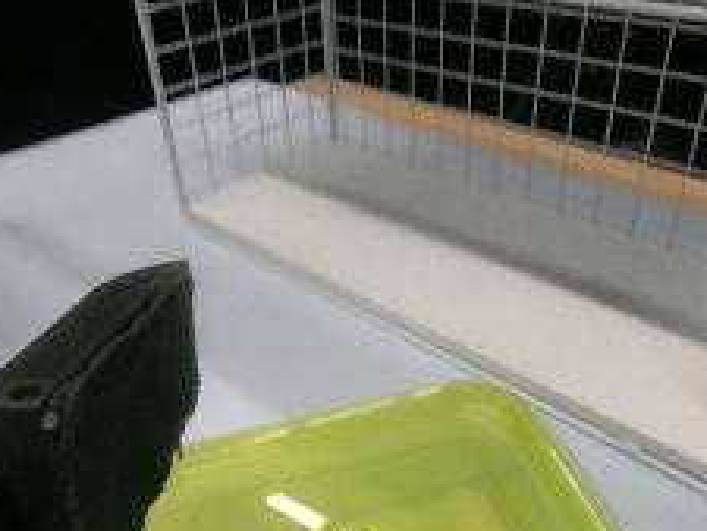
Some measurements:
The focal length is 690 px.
**Which has more distance from the camera: the point at <164, 212> or the point at <664, 416>?
(A) the point at <164, 212>
(B) the point at <664, 416>**
A

**distance from camera to the point at <498, 485>?
(A) 15.0 centimetres
(B) 27.7 centimetres
(C) 51.1 centimetres**
B

**How far off is the point at <221, 212> from the point at <67, 17>?
(A) 39.0 centimetres
(B) 5.1 centimetres
(C) 10.1 centimetres
(D) 19.9 centimetres**
A

**From this vantage point, how far off is the point at <67, 17>?
(A) 72.8 centimetres
(B) 33.4 centimetres
(C) 158.5 centimetres
(D) 15.4 centimetres**
A

**Report the depth value at the point at <230, 315>.
(A) 22.0 centimetres
(B) 40.3 centimetres**
B

**Find the depth of the point at <642, 39>.
(A) 50.2 centimetres
(B) 29.1 centimetres**
A

**Estimate how far from the lens the point at <221, 212> is.
(A) 48.1 centimetres
(B) 29.8 centimetres**
A

